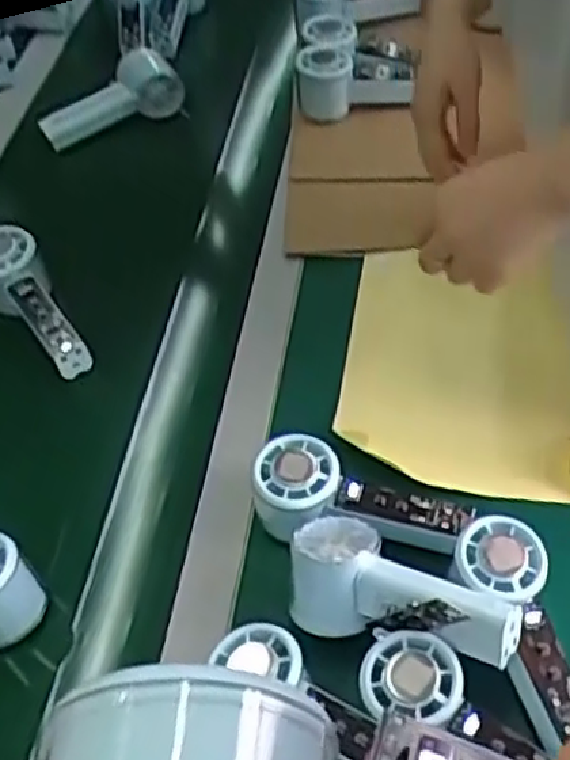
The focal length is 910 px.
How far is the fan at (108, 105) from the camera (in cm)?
95.3
